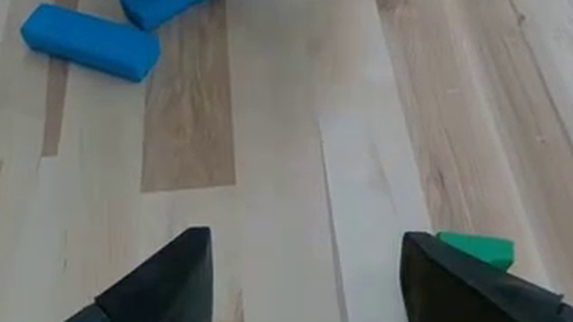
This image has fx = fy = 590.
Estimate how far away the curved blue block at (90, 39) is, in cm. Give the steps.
Actual size ≈ 2.7 cm
Edges: (83, 63), (97, 18)
Apparent size = √((97 − 83)² + (63 − 18)²) = 47 px
Depth = focal length × actual size ÷ apparent size = 590 × 2.7 ÷ 47 = 33.9 cm
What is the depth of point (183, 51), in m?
0.329
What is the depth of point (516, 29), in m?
0.323
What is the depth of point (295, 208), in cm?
27.3
